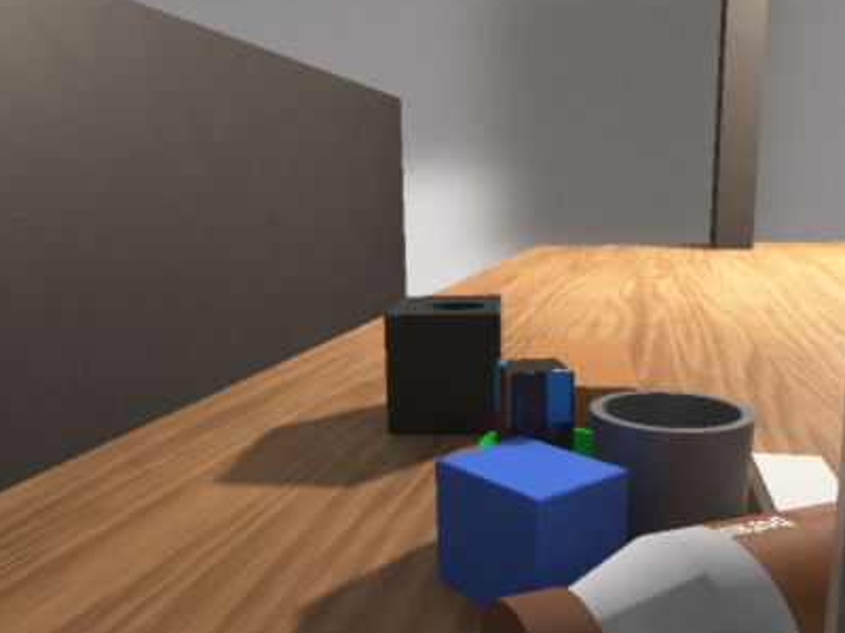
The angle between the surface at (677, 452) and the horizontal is 88°.
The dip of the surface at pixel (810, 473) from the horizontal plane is 0°.
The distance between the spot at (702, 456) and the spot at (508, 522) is 2.6 inches.
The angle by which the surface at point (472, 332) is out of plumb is 0°.
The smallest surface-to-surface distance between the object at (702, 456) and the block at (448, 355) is 3.6 inches.
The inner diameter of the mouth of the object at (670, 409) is 1.6 inches.
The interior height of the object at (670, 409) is 1.3 inches.
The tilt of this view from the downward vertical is 81°.
